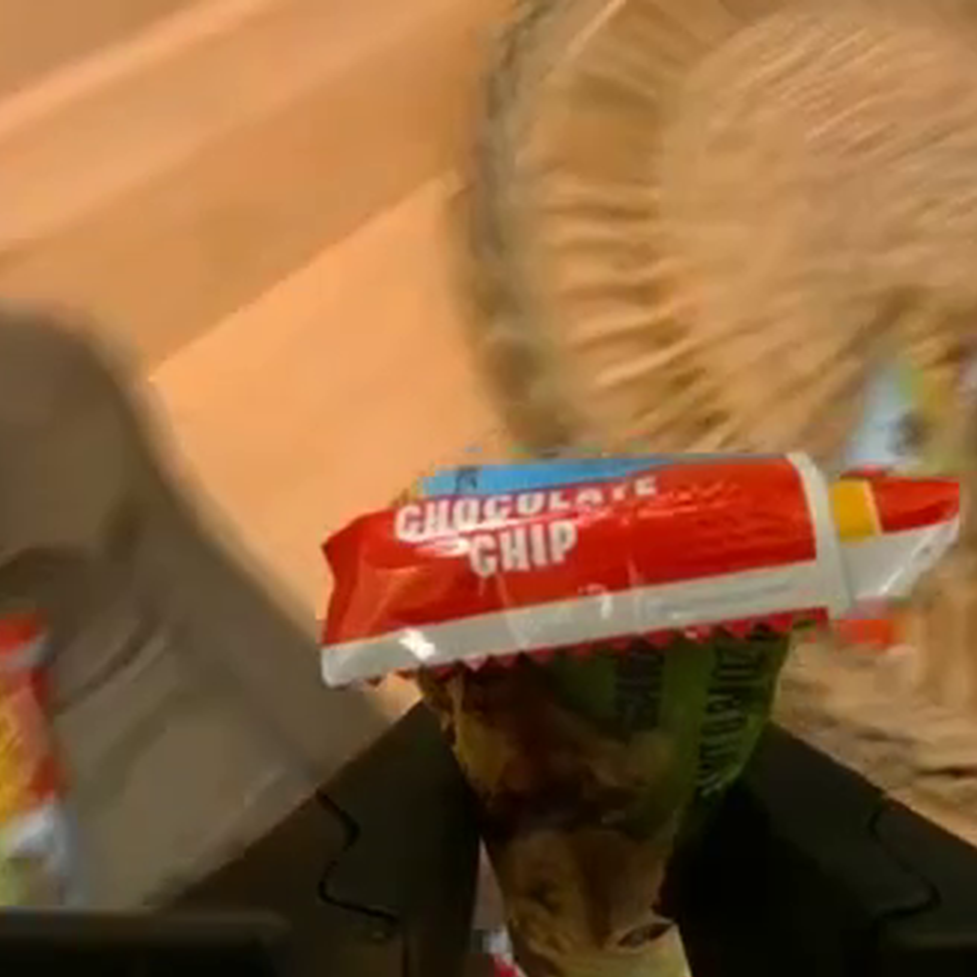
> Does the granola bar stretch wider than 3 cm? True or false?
False
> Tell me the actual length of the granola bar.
Approx. 4.1 cm
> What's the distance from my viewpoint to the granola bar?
Approx. 6.0 cm
